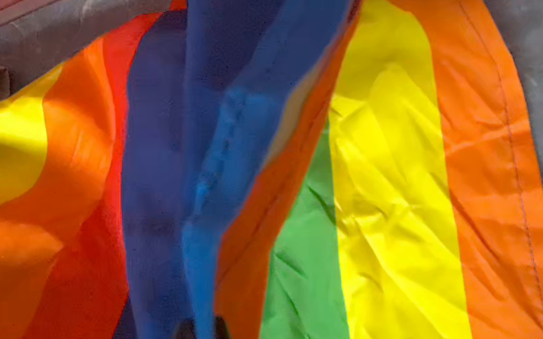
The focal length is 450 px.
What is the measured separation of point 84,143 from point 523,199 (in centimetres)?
26.1

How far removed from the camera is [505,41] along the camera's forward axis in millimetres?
280

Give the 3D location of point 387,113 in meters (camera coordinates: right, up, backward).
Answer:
(0.071, 0.035, -0.304)

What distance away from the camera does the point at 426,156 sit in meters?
0.294

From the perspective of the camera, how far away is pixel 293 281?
320 mm

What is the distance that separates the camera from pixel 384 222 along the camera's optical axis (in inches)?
11.83

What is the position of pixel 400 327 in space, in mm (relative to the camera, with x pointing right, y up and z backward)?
(69, -81, -292)

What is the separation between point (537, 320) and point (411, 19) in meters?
0.167

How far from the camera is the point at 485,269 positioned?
279 millimetres

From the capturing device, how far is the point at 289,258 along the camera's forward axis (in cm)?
32.1

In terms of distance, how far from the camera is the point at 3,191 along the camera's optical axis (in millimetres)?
295

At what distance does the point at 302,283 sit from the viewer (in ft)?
1.042

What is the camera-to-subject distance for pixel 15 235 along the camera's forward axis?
28.8 cm

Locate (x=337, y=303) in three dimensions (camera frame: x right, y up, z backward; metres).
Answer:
(0.037, -0.074, -0.306)

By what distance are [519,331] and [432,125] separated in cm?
10.7
